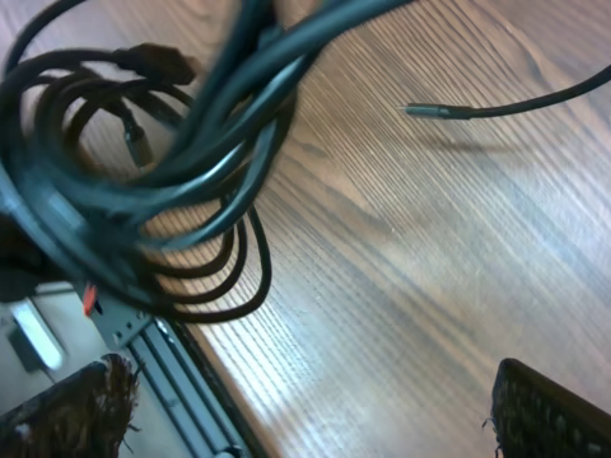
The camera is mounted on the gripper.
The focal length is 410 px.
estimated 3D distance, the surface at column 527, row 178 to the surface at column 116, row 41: 41cm
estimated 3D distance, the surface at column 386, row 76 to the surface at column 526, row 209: 15cm
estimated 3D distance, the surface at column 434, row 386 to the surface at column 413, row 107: 21cm
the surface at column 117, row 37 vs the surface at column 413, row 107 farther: the surface at column 117, row 37
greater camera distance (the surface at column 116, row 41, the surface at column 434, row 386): the surface at column 116, row 41
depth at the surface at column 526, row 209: 29cm
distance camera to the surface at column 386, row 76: 32cm
